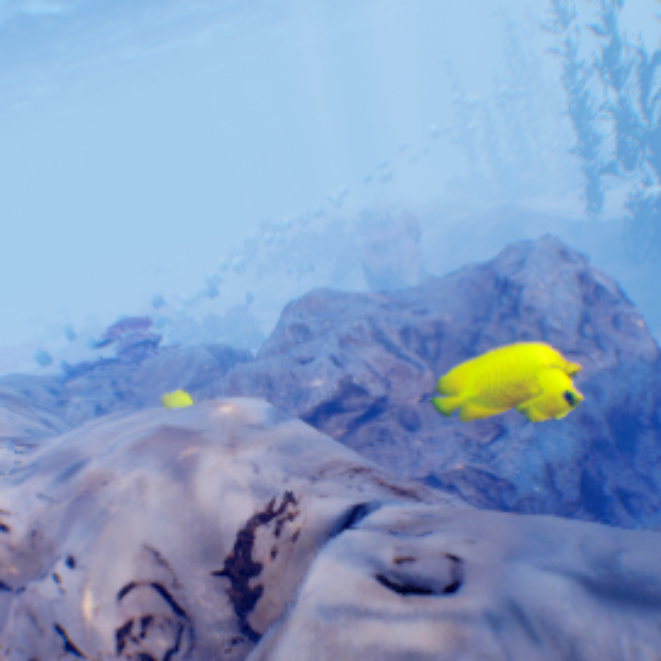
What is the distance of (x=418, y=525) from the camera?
122 inches

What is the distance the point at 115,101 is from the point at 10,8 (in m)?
37.6

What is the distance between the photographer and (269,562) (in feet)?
12.0

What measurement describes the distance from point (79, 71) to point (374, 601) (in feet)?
159

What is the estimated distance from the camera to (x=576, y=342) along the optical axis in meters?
9.14

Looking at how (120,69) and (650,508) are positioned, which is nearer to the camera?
(650,508)

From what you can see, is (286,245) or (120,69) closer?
(286,245)

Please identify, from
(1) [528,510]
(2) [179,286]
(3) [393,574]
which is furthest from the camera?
(2) [179,286]

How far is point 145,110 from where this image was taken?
81616 millimetres

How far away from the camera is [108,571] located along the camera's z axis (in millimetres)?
3609

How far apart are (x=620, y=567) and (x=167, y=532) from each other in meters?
2.08

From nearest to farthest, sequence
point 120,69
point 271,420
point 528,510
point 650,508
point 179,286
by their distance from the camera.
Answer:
point 271,420 → point 528,510 → point 650,508 → point 179,286 → point 120,69

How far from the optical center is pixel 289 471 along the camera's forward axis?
3.92m

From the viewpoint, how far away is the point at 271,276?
3643 centimetres

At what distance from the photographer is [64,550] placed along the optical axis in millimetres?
3827

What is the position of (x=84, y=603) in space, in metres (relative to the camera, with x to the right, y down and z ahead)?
(-1.21, 1.34, 3.58)

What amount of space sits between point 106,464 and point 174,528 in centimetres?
77

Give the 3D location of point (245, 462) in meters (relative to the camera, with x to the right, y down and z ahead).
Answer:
(-0.44, 0.69, 3.89)

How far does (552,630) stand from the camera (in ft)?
8.33

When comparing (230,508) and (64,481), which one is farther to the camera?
(64,481)

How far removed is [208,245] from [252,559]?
63.1 metres

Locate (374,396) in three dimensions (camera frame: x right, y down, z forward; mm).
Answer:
(433, 749, 8216)

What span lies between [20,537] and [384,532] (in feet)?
7.85
